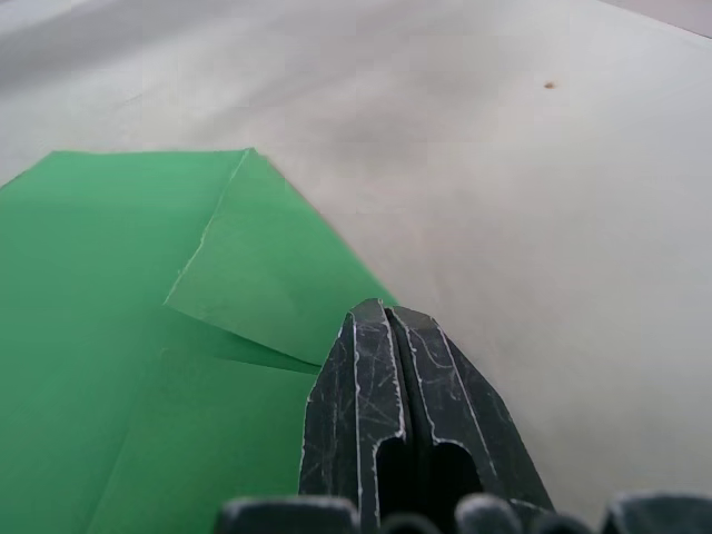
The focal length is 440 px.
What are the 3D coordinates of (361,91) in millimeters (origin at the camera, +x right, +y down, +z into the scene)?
(2, -64, 162)

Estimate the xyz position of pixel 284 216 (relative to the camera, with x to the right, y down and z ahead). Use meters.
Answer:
(-0.021, -0.014, 0.129)

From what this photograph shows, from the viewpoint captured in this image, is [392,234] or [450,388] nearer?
[450,388]

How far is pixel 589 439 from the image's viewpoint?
8.2 cm

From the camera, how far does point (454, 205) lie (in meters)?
0.12

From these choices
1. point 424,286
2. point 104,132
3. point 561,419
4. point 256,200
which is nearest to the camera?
point 561,419

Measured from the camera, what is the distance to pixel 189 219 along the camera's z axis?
0.13m

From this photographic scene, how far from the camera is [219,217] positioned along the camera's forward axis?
12.8cm

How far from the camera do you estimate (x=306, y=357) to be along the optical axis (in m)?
0.10

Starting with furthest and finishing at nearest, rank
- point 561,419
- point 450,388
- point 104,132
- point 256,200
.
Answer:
point 104,132, point 256,200, point 561,419, point 450,388

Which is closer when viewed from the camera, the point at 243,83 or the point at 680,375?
the point at 680,375

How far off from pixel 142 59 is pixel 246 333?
165 mm

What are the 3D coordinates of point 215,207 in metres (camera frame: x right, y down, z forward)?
(-0.043, -0.017, 0.132)

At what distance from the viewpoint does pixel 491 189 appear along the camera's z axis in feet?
0.41

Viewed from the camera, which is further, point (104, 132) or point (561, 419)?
point (104, 132)

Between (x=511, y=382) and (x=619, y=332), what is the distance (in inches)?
1.07

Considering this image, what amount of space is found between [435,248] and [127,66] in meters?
0.17

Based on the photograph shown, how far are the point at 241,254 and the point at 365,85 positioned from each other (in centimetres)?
8.7

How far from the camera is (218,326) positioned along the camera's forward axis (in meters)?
0.10

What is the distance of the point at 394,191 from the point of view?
0.13 metres

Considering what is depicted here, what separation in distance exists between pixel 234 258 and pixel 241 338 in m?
0.03

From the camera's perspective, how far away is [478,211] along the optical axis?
4.79 inches

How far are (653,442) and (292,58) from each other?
0.18 metres
